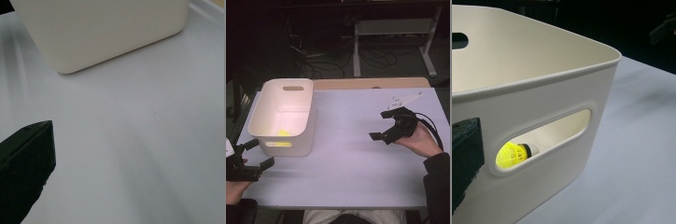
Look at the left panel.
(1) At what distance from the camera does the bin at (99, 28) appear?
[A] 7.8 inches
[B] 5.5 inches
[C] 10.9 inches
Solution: C
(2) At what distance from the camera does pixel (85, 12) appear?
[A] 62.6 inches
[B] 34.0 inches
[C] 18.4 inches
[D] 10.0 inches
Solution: D
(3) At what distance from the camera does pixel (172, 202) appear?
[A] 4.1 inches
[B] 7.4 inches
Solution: B
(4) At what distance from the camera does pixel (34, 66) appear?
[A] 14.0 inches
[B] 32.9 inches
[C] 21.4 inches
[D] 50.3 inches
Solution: A
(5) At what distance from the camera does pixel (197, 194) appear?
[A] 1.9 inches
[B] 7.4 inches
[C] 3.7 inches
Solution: B
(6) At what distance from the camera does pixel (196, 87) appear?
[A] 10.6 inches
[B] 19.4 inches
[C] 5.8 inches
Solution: A
